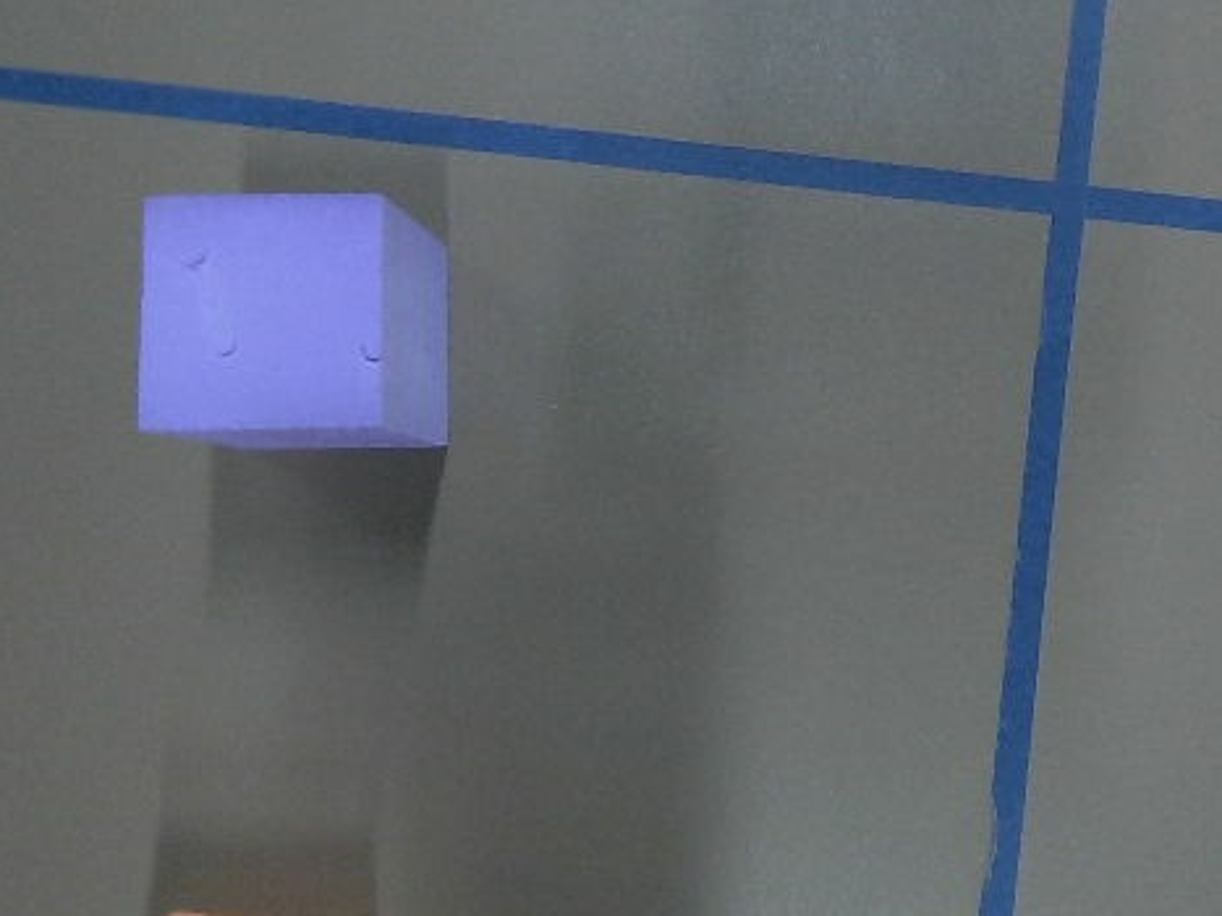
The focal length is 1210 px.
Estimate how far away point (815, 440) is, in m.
0.365
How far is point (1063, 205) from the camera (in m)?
0.370
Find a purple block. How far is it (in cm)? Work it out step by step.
Pixel: (296, 310)
Edge pixels: (142, 320), (446, 320)
Apparent span = 446 − 142 = 304 px
Actual span ≈ 8.0 cm
Distance from the camera = focal length × actual span ÷ apparent span = 1210 × 8.0 ÷ 304 = 31.8 cm
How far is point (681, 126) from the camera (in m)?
0.371
